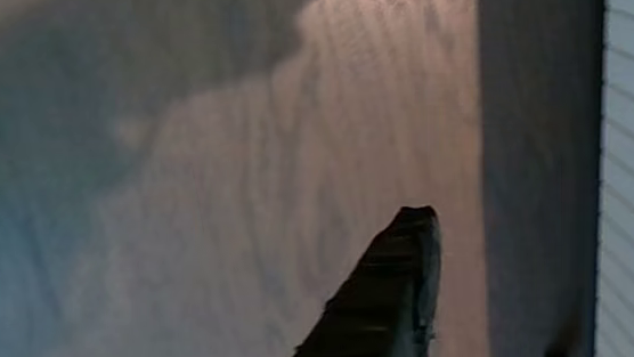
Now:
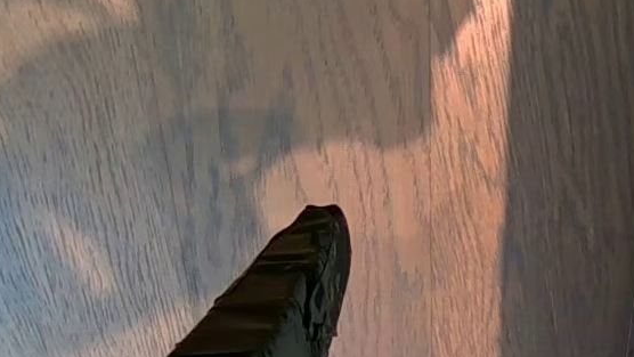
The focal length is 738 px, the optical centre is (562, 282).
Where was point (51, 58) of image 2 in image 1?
[145, 44]
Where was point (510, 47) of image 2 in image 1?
[478, 18]
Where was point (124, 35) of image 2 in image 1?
[197, 25]
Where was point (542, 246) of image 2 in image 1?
[512, 172]
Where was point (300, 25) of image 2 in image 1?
[323, 10]
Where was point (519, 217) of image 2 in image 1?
[493, 149]
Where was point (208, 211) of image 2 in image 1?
[259, 155]
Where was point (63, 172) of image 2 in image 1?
[153, 130]
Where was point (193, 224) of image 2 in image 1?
[249, 165]
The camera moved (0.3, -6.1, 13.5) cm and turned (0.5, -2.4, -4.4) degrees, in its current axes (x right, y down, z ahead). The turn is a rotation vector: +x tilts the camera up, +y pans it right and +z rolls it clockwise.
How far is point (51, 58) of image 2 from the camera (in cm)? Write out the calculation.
Same point in image 1: (145, 44)
Lens distortion: too large to triangulate
Depth ≈ 32.9 cm
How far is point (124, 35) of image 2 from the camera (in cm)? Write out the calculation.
Same point in image 1: (197, 25)
Lens distortion: small
Corrected for the turn = (197, 25) rotated by (-0.5, 2.4, 4.4) degrees = (256, 12)
Disparity in x = 256 - 124 = 132 px
Pixels from centre = 256 - 562 = -306 px
Depth = (focal length · move right - pixels from centre · move ahead) / disparity = (738 · 0.3 - (-306) · 13.5) / 132 = (221.4 - (-4131)) / 132 = 4352.4 / 132 = 33.0 cm
